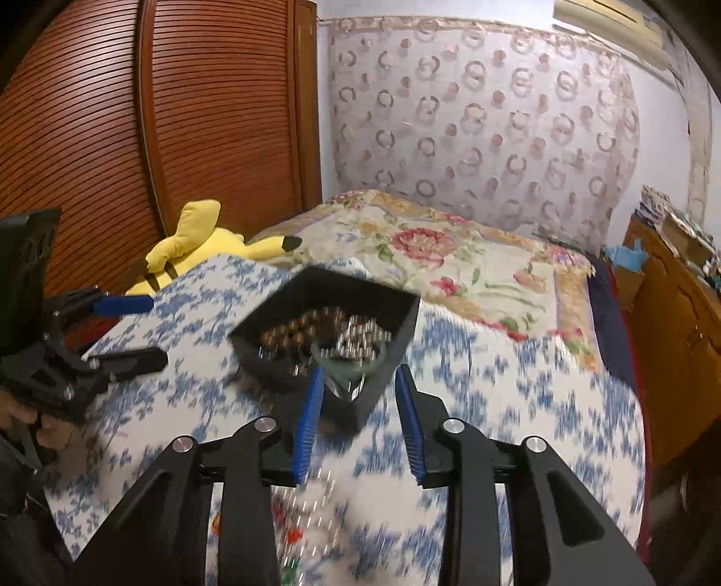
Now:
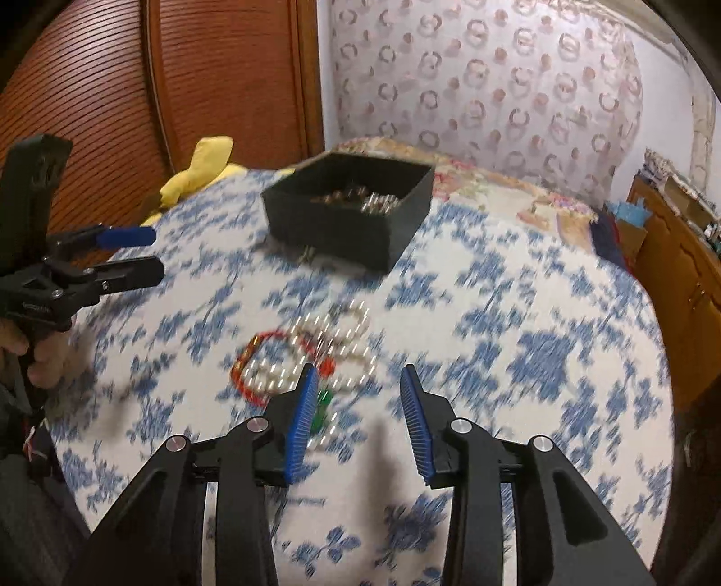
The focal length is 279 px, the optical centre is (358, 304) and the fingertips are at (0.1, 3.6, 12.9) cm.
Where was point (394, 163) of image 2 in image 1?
[377, 288]
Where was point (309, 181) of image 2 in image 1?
[287, 299]
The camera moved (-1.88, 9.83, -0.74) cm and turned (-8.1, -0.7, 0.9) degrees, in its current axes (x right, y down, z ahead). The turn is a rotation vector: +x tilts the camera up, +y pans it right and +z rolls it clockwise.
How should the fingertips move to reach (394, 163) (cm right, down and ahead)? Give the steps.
Match in image 1: (377, 288)
Lens distortion: too large to triangulate
Depth ≈ 27.6 cm
Right of the camera ≈ 3.9 cm
Down from the camera ≈ -15.4 cm
Offset = (right, down, depth) − fingertips = (3.9, -15.4, 27.6) − (0.1, 3.6, 12.9) = (3.8, -19.0, 14.7) cm
Between the fingers? no
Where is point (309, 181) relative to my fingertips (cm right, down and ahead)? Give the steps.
Match in image 1: (287, 299)
Lens distortion: too large to triangulate
Depth ≈ 28.3 cm
Right of the camera ≈ -5.5 cm
Down from the camera ≈ -13.6 cm
Offset = (right, down, depth) − fingertips = (-5.5, -13.6, 28.3) − (0.1, 3.6, 12.9) = (-5.6, -17.2, 15.4) cm
Between the fingers? no
